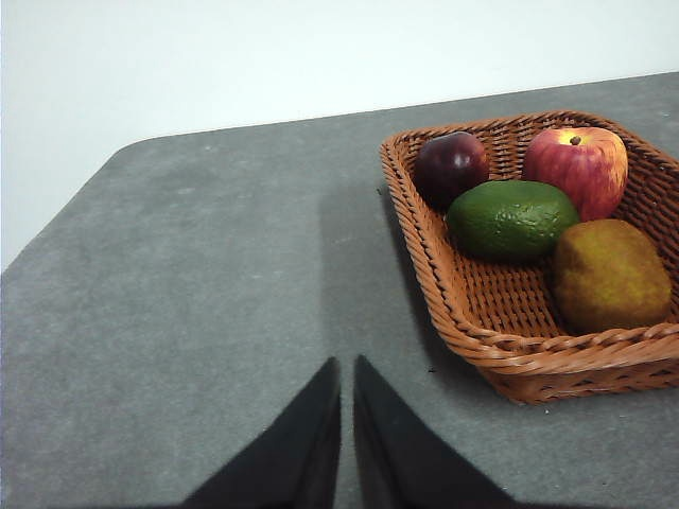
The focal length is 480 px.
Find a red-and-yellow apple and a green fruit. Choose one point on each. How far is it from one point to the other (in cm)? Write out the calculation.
Red-and-yellow apple: at (578, 159), depth: about 32.6 cm
Green fruit: at (505, 220), depth: about 31.1 cm
Offset in the image plane: about 6.8 cm
Depth offset = 32.6 - 31.1 = 1.5 cm
Straight-line distance = sqrt(offset in the image plane^2 + depth offset^2) = sqrt(6.8^2 + 1.5^2) = 7.0 cm
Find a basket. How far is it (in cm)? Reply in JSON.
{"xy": [493, 312], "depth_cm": 30.0}
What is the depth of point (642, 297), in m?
0.251
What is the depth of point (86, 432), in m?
0.266
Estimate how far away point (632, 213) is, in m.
0.342
